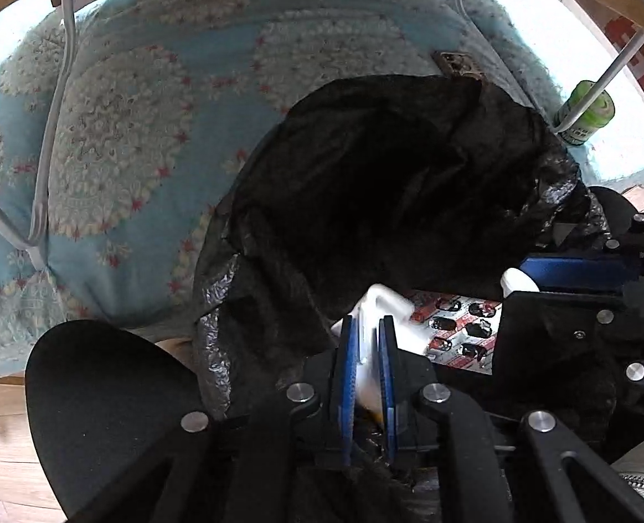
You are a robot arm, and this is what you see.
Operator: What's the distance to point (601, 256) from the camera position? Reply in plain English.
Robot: The distance between the lens and point (601, 256) is 0.114 m.
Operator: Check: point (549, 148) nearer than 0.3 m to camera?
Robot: yes
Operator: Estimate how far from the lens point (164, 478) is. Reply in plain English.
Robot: The camera is separated from point (164, 478) by 0.057 m.
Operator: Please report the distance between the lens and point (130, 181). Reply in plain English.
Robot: The estimated depth of point (130, 181) from the camera is 0.286 m.
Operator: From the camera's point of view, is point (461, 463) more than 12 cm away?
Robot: no
